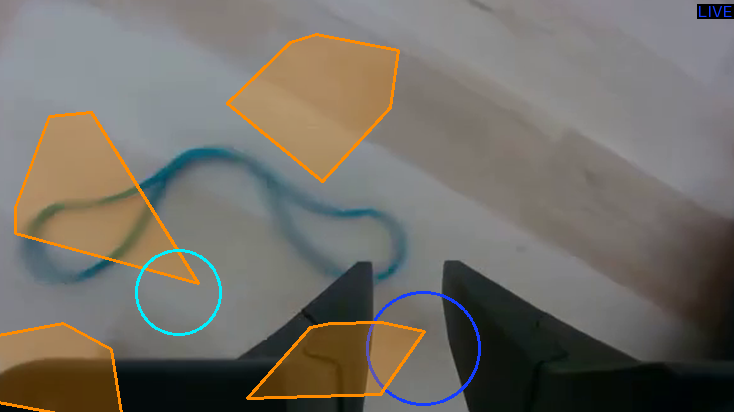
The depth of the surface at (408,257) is 16cm.
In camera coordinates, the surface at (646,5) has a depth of 16cm.
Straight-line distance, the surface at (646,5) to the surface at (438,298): 14cm.
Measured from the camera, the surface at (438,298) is 16cm away.
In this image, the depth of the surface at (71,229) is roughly 15cm.
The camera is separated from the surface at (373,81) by 15cm.
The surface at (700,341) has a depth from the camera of 17cm.
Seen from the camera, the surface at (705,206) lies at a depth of 16cm.
